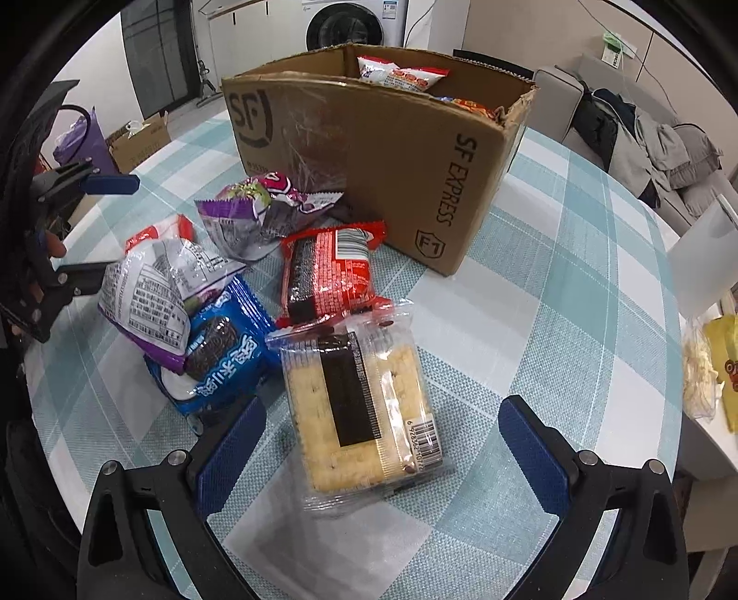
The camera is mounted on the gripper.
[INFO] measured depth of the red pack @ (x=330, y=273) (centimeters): 15.0
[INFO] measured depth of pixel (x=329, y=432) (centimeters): 12.2
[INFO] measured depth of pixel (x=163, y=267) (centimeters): 11.5
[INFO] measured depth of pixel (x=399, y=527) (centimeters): 12.0
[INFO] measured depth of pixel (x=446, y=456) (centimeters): 14.1
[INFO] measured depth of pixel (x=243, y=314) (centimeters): 14.7
